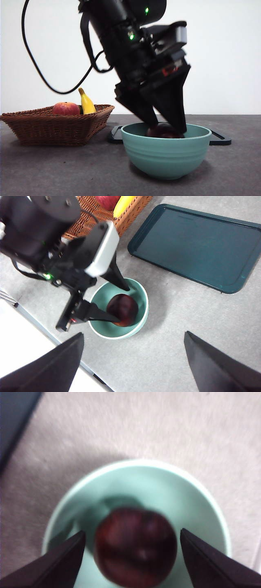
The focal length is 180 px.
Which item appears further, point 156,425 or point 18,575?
point 156,425

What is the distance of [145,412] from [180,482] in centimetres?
9.5

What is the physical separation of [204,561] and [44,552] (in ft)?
0.288

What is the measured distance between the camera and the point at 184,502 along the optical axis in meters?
0.151

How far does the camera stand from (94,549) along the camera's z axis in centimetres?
13.4

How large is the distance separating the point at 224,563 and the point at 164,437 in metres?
0.139

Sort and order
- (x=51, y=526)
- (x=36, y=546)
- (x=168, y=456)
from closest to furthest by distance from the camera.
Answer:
(x=51, y=526)
(x=36, y=546)
(x=168, y=456)

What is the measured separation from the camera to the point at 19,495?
0.166 meters

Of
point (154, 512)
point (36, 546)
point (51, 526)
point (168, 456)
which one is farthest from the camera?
point (168, 456)

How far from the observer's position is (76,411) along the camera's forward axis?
181mm

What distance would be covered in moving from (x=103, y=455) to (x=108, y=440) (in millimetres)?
15

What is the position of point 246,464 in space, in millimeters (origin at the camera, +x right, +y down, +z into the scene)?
(120, -27, 198)

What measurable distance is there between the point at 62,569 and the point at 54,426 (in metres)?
0.137

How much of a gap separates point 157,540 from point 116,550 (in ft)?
0.088

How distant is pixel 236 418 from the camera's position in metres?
0.202

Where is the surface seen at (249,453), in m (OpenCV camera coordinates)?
(0.124, -0.040, 0.200)

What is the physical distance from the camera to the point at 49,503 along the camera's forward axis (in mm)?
169

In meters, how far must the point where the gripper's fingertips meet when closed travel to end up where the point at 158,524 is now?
0.018

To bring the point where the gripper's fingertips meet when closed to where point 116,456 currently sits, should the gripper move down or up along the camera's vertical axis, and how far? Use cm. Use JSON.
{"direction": "up", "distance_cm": 6.3}

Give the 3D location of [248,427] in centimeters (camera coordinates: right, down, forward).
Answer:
(12.5, -6.8, 20.3)

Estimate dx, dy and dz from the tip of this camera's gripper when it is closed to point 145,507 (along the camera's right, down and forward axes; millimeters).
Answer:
(11, -13, 56)

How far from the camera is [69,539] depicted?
107 millimetres

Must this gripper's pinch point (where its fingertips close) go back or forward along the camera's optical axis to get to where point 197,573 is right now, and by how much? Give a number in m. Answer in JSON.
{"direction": "back", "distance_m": 0.026}

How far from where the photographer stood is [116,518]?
0.128 meters

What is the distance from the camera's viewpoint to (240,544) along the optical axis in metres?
0.188

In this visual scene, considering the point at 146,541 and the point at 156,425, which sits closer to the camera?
the point at 146,541
